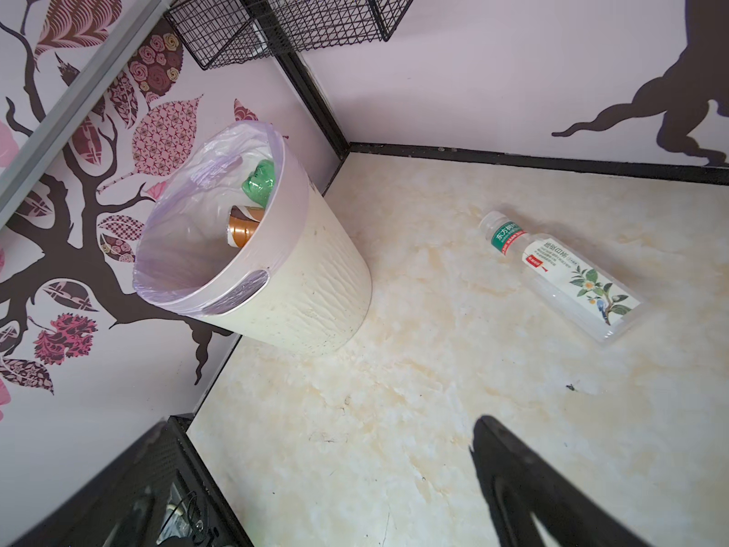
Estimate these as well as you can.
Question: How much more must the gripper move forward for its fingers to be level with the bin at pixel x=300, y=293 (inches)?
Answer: 10.7 in

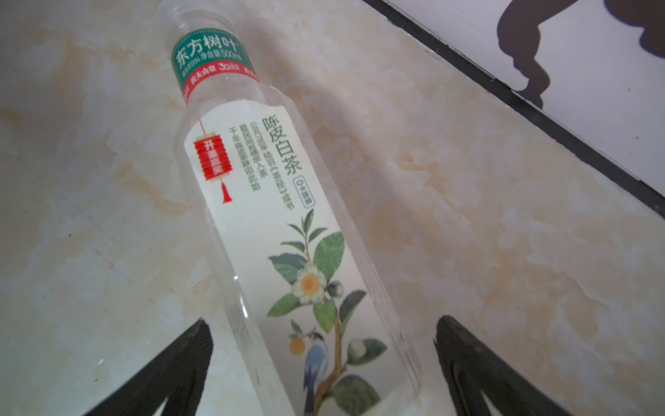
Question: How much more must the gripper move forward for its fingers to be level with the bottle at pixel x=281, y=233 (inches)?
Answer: 0.4 in

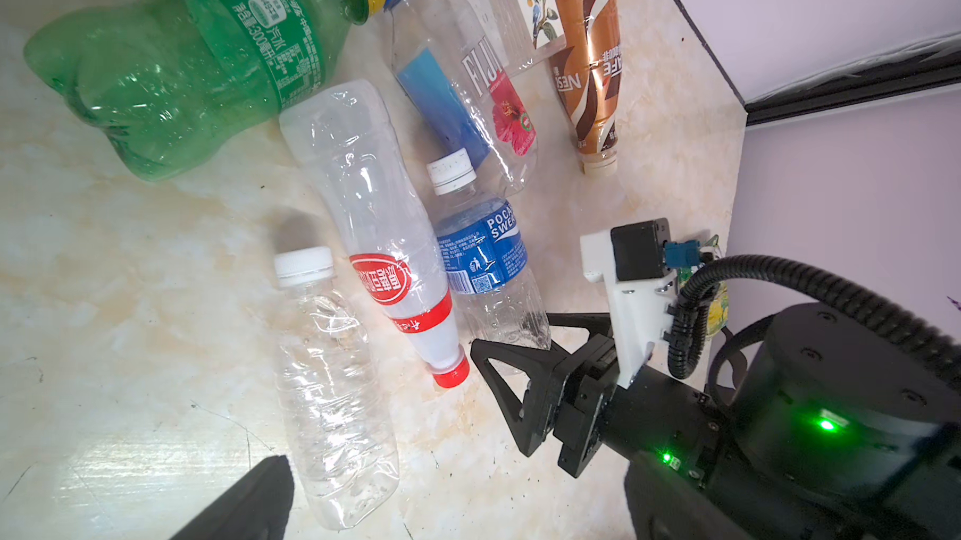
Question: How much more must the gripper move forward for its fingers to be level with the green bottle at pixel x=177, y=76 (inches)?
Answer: 4.1 in

